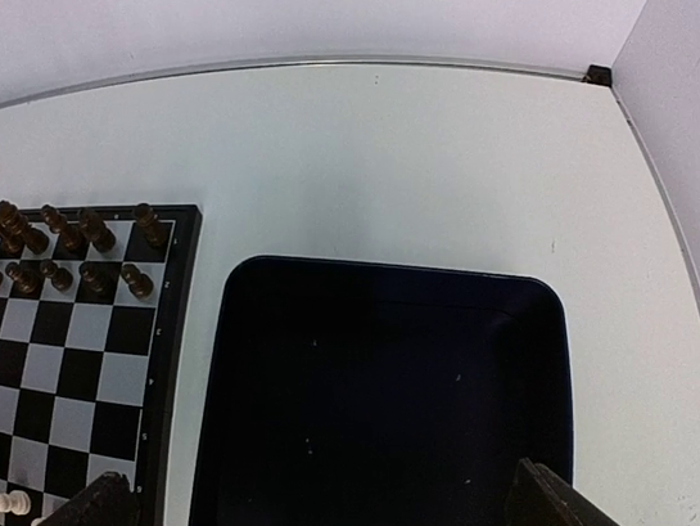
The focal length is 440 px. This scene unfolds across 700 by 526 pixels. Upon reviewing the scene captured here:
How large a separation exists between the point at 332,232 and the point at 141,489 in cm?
20.6

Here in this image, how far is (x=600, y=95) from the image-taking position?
39.1 centimetres

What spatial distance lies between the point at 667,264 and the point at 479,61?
0.903 feet

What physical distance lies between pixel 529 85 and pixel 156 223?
358 millimetres

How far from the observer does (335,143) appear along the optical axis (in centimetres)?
34.1

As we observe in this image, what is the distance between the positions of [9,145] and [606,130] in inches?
23.21

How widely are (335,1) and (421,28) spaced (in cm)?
9.0

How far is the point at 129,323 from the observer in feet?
0.829

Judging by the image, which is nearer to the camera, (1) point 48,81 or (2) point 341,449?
(2) point 341,449

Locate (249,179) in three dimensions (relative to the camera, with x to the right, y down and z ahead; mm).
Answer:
(-75, -63, 323)

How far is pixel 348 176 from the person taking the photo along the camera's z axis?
0.326m

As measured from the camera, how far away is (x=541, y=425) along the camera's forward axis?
222mm

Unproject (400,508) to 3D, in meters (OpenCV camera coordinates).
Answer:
(0.030, 0.139, 0.224)

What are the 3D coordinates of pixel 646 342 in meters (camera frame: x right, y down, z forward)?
(0.221, 0.057, 0.274)

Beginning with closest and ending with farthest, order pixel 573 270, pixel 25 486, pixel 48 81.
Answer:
pixel 25 486, pixel 573 270, pixel 48 81

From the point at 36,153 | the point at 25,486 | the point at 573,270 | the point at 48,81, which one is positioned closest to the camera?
the point at 25,486

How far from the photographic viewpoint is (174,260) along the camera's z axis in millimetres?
274

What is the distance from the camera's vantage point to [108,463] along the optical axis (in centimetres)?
21.3

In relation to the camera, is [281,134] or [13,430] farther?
[281,134]

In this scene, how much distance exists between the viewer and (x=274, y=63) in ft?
1.344

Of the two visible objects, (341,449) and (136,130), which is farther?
(136,130)

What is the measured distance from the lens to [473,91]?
0.376 meters

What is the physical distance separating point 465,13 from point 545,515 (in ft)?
1.404
